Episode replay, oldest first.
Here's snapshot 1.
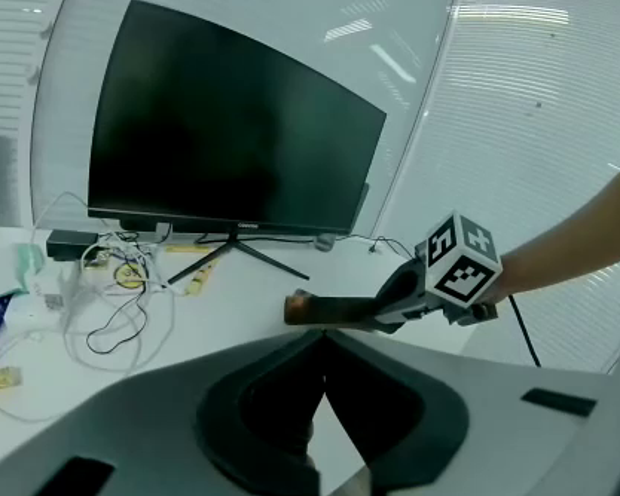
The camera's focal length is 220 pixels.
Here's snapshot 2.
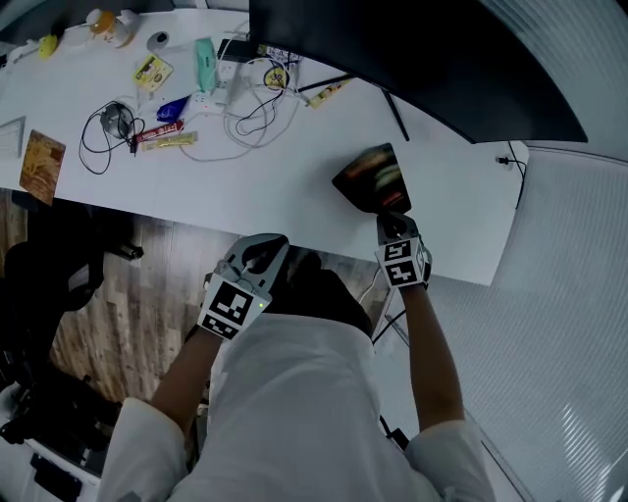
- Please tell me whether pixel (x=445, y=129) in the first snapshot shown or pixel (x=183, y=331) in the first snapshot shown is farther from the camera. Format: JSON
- {"result": "pixel (x=445, y=129) in the first snapshot shown"}
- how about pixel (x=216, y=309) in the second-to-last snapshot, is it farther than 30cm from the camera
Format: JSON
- {"result": true}
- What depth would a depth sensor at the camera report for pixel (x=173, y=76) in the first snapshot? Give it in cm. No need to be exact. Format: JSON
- {"result_cm": 27}
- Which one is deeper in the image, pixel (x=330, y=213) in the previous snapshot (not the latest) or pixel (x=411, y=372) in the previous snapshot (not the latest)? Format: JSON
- {"result": "pixel (x=330, y=213) in the previous snapshot (not the latest)"}
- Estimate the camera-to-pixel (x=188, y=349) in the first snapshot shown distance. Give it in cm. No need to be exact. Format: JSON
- {"result_cm": 30}
